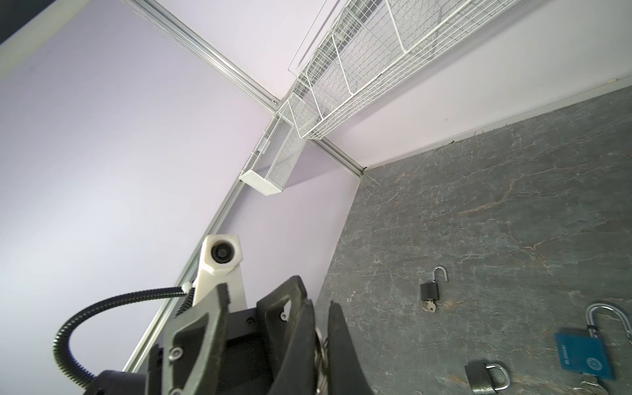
1. The blue padlock near <582, 350> doesn't move. Which way, right or left, does the dark padlock near <429, 287> need to travel in the image to reach it?
a) left
b) right
b
2. Which way in the image should the gripper move, vertically, to back off from the blue padlock near <582, 350>? Pick up or down.
a) down
b) up
b
3. Using the dark padlock near <429, 287> as the baseline, is the blue padlock near <582, 350> closer to the camera or farther from it?
a) closer
b) farther
a
